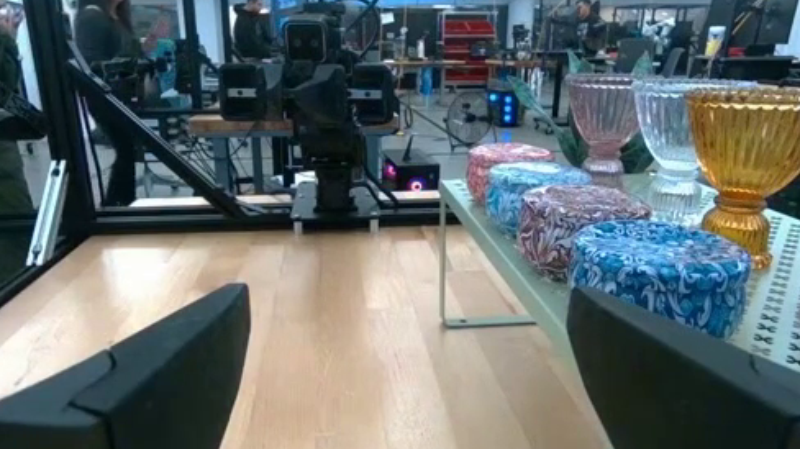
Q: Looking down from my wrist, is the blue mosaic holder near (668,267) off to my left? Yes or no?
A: no
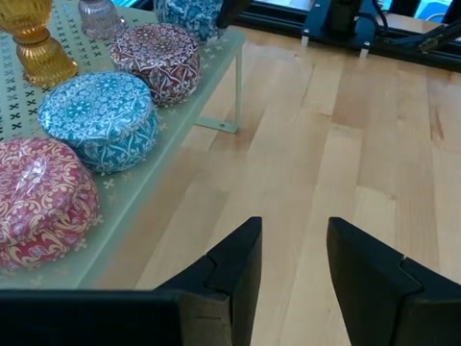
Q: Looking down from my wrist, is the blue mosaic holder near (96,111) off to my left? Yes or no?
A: yes
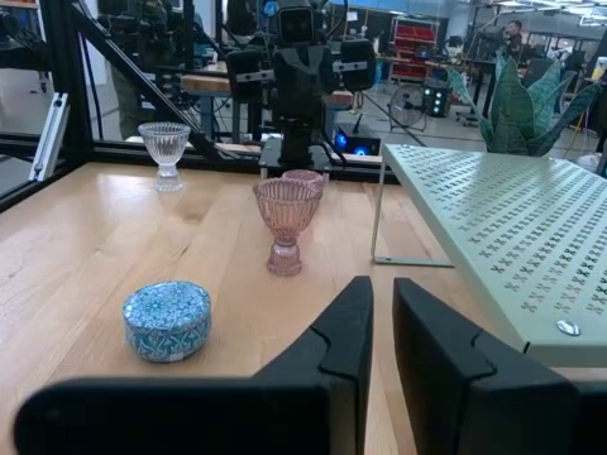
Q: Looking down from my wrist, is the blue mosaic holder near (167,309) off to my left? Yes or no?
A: yes
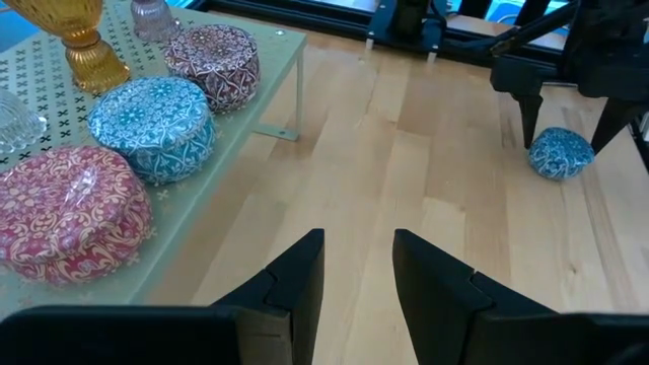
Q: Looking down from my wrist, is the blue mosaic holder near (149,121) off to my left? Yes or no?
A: yes
